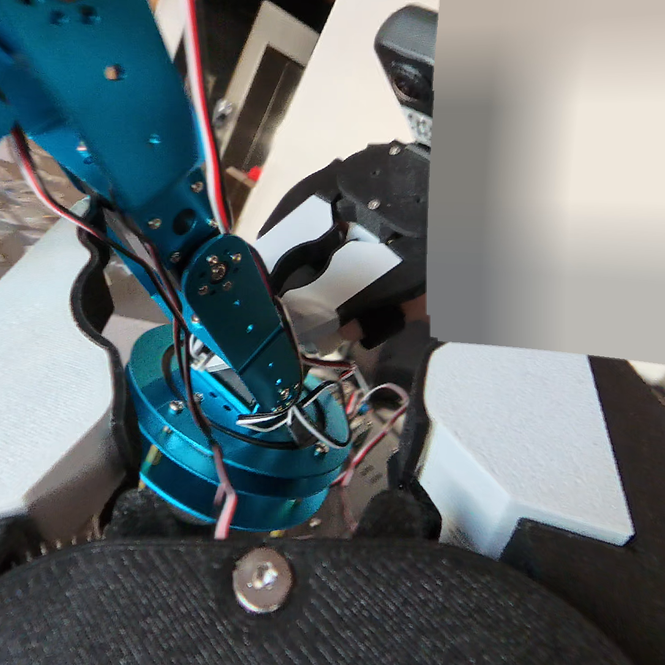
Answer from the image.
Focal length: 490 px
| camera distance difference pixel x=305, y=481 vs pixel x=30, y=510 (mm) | 171 |
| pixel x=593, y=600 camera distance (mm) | 62 |
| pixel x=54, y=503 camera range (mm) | 65 |
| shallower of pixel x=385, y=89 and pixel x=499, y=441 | pixel x=499, y=441 |
